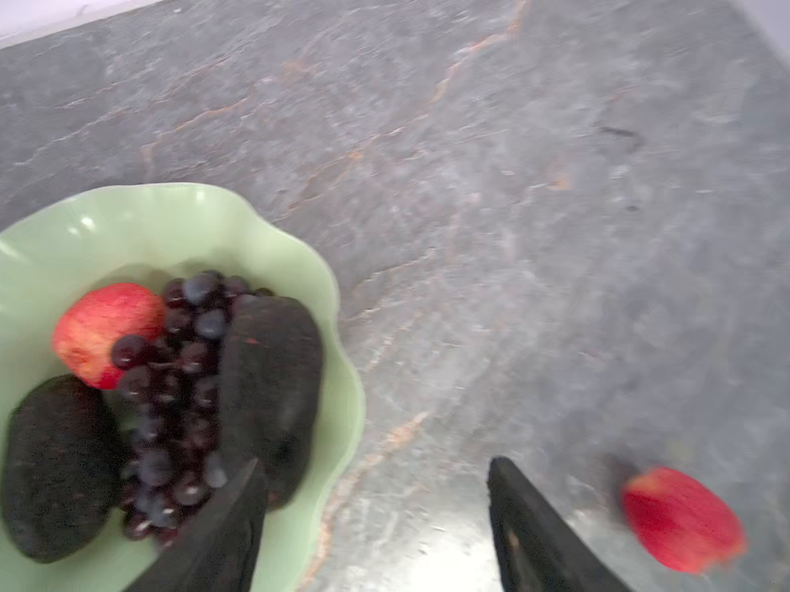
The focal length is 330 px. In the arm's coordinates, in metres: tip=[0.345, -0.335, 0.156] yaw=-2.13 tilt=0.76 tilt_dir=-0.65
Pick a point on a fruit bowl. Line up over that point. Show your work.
Fruit bowl: pixel (19, 267)
Where the gripper would land: (350, 446)
Offset right in the picture ≈ -0.184 m
Offset up in the picture ≈ 0.089 m
Picture right, in the arm's axes = (cos(yaw), sin(yaw)) = (cos(-2.13), sin(-2.13)) = (-0.531, -0.848)
Picture up, in the arm's axes = (-sin(yaw), cos(yaw)) = (0.848, -0.531)
Move = offset right * picture right + offset up * picture up = -0.184 * (-0.531, -0.848) + 0.089 * (0.848, -0.531) = (0.173, 0.109) m
New position = tip + move = (0.345, -0.335) + (0.173, 0.109) = (0.518, -0.226) m
Distance to move = sqrt(0.173^2 + 0.109^2) = 0.204 m
Lined up before the move (within 0.02 m)? 0.204 >= 0.02, so no
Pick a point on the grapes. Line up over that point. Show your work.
Grapes: pixel (183, 369)
Where the gripper would land: (350, 446)
Offset right in the picture ≈ -0.086 m
Offset up in the picture ≈ 0.036 m
Picture right, in the arm's axes = (cos(yaw), sin(yaw)) = (cos(-2.13), sin(-2.13)) = (-0.531, -0.848)
Picture up, in the arm's axes = (-sin(yaw), cos(yaw)) = (0.848, -0.531)
Move = offset right * picture right + offset up * picture up = -0.086 * (-0.531, -0.848) + 0.036 * (0.848, -0.531) = (0.076, 0.054) m
New position = tip + move = (0.345, -0.335) + (0.076, 0.054) = (0.421, -0.281) m
Distance to move = sqrt(0.076^2 + 0.054^2) = 0.093 m
Lined up before the move (within 0.02 m)? 0.093 >= 0.02, so no
